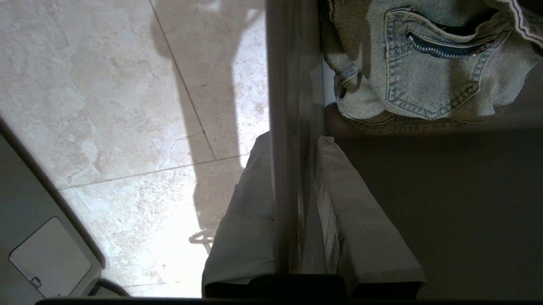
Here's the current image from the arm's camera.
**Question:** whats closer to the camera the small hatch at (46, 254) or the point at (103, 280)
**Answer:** the small hatch at (46, 254)

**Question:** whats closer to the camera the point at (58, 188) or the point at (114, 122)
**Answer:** the point at (114, 122)

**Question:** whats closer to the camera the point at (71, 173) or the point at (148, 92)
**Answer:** the point at (148, 92)

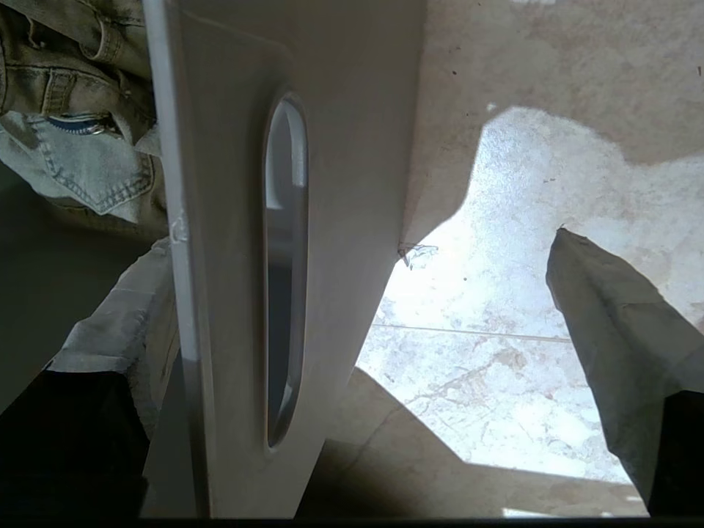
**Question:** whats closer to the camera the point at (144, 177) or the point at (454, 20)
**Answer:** the point at (454, 20)

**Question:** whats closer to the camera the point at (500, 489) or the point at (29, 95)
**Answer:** the point at (29, 95)

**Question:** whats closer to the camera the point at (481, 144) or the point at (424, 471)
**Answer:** the point at (481, 144)

